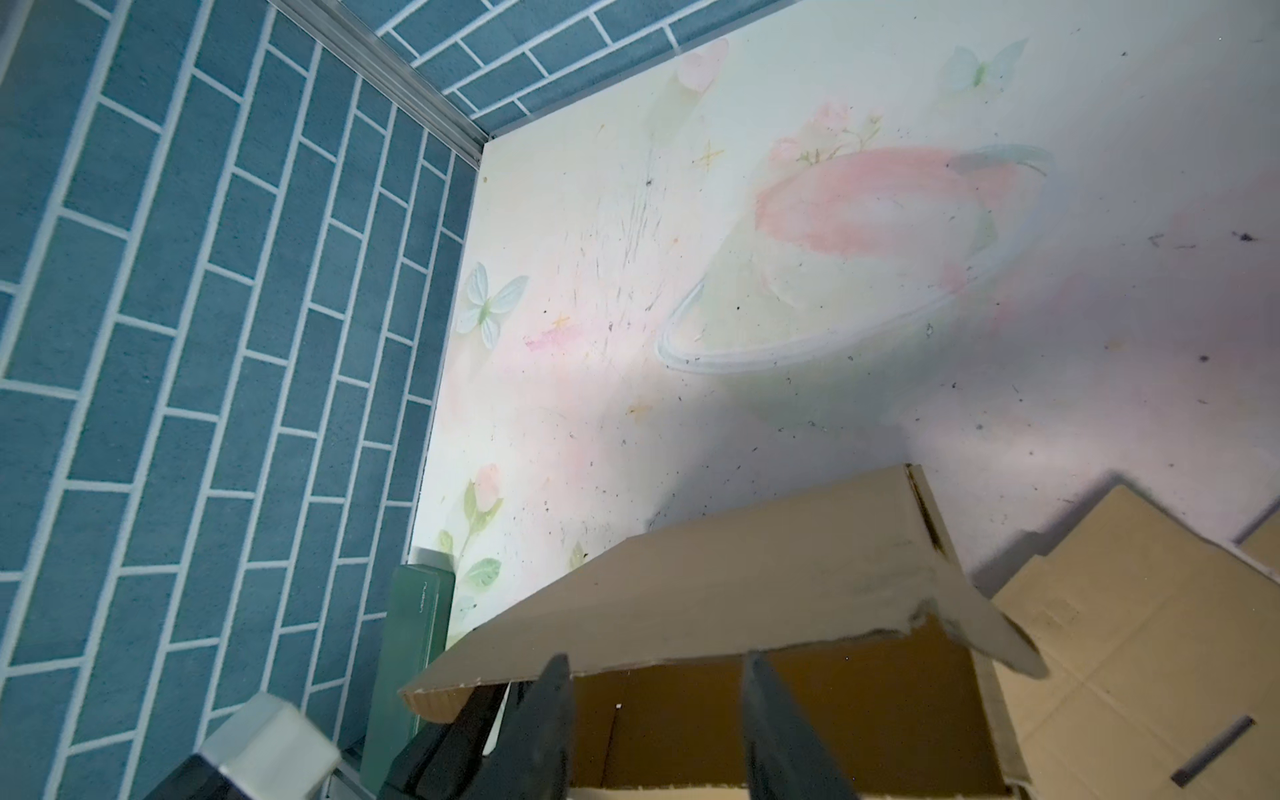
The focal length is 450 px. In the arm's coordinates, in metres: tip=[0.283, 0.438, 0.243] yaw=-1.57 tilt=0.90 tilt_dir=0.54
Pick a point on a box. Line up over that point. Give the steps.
Box: at (655, 629)
Going straight down, the gripper lands at: (704, 653)
Offset right in the picture ≈ -0.025 m
Offset up in the picture ≈ 0.002 m
Picture right, in the arm's axes = (cos(yaw), sin(yaw)) = (cos(-1.57), sin(-1.57)) = (0.001, -1.000)
Picture up, in the arm's axes = (-sin(yaw), cos(yaw)) = (1.000, 0.001)
Move = offset right × picture right + offset up × picture up = -0.025 × (0.001, -1.000) + 0.002 × (1.000, 0.001) = (0.002, 0.025) m
New position = tip + move = (0.283, 0.438) + (0.002, 0.025) = (0.285, 0.463) m
Distance to move = √(0.002² + 0.025²) = 0.025 m
Lined up before moving (within 0.02 m)? 0.025 ≥ 0.02, so no
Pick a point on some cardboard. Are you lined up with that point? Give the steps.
Cardboard: at (1149, 615)
Going straight down, the gripper lands at: (704, 653)
Offset right in the picture ≈ 0.135 m
Offset up in the picture ≈ -0.003 m
Picture right, in the arm's axes = (cos(yaw), sin(yaw)) = (cos(-1.57), sin(-1.57)) = (0.001, -1.000)
Picture up, in the arm's axes = (-sin(yaw), cos(yaw)) = (1.000, 0.001)
Move = offset right × picture right + offset up × picture up = 0.135 × (0.001, -1.000) + (-0.003) × (1.000, 0.001) = (-0.003, -0.135) m
New position = tip + move = (0.283, 0.438) + (-0.003, -0.135) = (0.280, 0.303) m
Distance to move = √((-0.003)² + (-0.135)²) = 0.135 m
Lined up (within 0.02 m)? 0.135 ≥ 0.02, so no
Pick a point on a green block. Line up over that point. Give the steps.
Green block: at (415, 629)
Going straight down, the gripper lands at: (704, 653)
Offset right in the picture ≈ -0.398 m
Offset up in the picture ≈ -0.043 m (measured parallel to the ground, though from here the point appears above the landing spot)
Picture right, in the arm's axes = (cos(yaw), sin(yaw)) = (cos(-1.57), sin(-1.57)) = (0.001, -1.000)
Picture up, in the arm's axes = (-sin(yaw), cos(yaw)) = (1.000, 0.001)
Move = offset right × picture right + offset up × picture up = -0.398 × (0.001, -1.000) + (-0.043) × (1.000, 0.001) = (-0.043, 0.398) m
New position = tip + move = (0.283, 0.438) + (-0.043, 0.398) = (0.240, 0.836) m
Distance to move = √((-0.043)² + 0.398²) = 0.400 m
Lined up before moving (within 0.02 m)? 0.400 ≥ 0.02, so no
